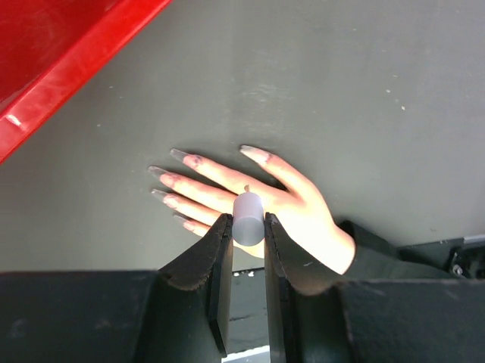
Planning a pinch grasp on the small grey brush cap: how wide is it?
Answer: 1.3 centimeters
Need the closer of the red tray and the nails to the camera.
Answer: The red tray is nearer the lens.
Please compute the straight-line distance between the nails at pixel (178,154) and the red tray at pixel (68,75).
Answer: Estimated: 11.4 centimeters.
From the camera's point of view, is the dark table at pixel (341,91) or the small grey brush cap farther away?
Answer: Probably the dark table.
